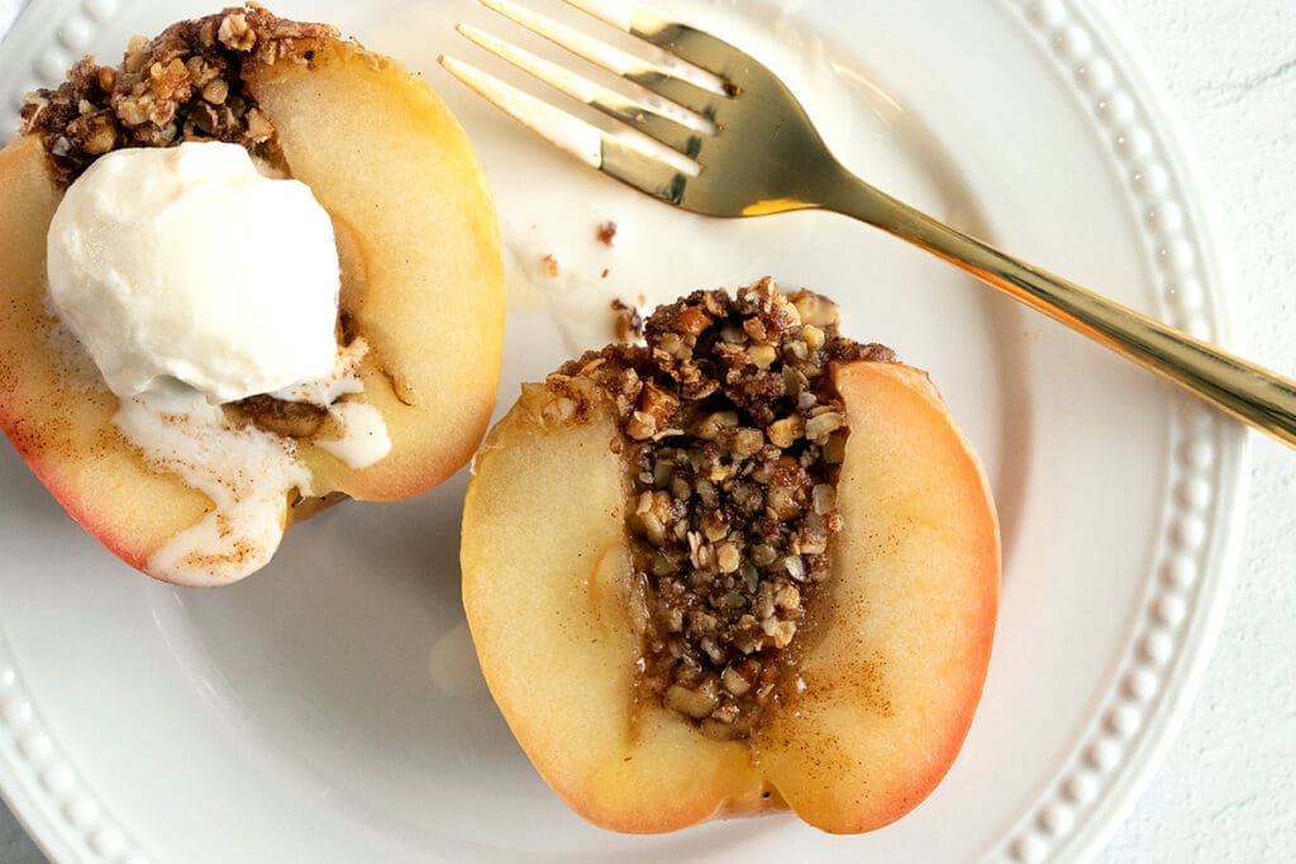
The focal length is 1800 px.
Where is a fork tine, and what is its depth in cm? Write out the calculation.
Position in the image: (576, 135)
Edges: (438, 60), (682, 195)
Apparent span = sqrt((682 - 438)**2 + (195 - 60)**2) = 279 px
True span ~ 4.5 cm
Distance from the camera = focal length * true span / apparent span = 1800 * 4.5 / 279 = 29.0 cm
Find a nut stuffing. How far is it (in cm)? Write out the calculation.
Position in the image: (725, 488)
Edges: (718, 738), (742, 290)
Apparent span = sqrt((742 - 718)**2 + (738 - 290)**2) = 449 px
True span ~ 6.2 cm
Distance from the camera = focal length * true span / apparent span = 1800 * 6.2 / 449 = 24.9 cm
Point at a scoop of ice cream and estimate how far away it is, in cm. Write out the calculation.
Position in the image: (195, 272)
Edges: (52, 223), (334, 324)
Apparent span = sqrt((334 - 52)**2 + (324 - 223)**2) = 300 px
True span ~ 4.0 cm
Distance from the camera = focal length * true span / apparent span = 1800 * 4.0 / 300 = 24.0 cm
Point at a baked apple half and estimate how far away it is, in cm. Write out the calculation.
Position in the image: (734, 573)
Edges: (524, 394), (952, 759)
Apparent span = sqrt((952 - 524)**2 + (759 - 394)**2) = 563 px
True span ~ 7.7 cm
Distance from the camera = focal length * true span / apparent span = 1800 * 7.7 / 563 = 24.6 cm
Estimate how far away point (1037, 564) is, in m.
0.286
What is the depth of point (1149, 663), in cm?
27.9
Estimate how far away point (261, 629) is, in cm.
29.2
